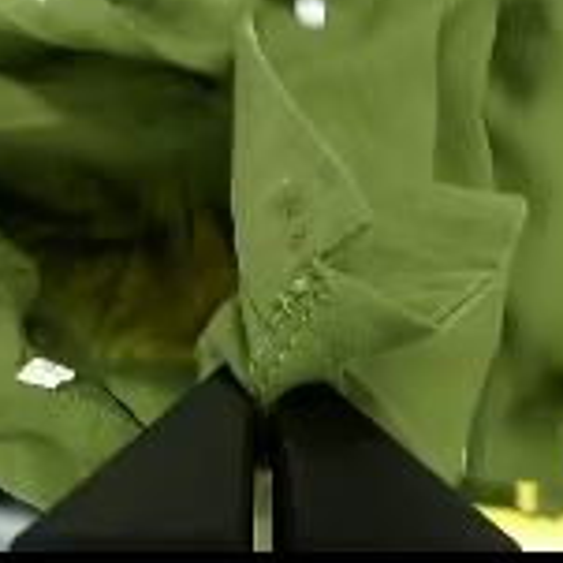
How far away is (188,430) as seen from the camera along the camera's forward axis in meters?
0.124

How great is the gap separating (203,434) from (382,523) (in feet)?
0.112

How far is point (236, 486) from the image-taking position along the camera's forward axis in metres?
0.114

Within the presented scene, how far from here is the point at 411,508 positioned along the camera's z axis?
0.099m

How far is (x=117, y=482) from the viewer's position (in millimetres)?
110

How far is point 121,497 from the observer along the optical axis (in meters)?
0.107

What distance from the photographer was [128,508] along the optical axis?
0.104 meters

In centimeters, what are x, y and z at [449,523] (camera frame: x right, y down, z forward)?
(1.9, 2.7, 9.6)

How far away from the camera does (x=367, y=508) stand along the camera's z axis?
10.0 centimetres

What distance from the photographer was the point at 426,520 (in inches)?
3.81

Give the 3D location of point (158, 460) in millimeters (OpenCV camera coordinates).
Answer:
(-17, 24, 116)

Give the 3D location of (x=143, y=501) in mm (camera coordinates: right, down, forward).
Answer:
(-17, 27, 105)

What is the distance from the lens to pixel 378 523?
98 millimetres
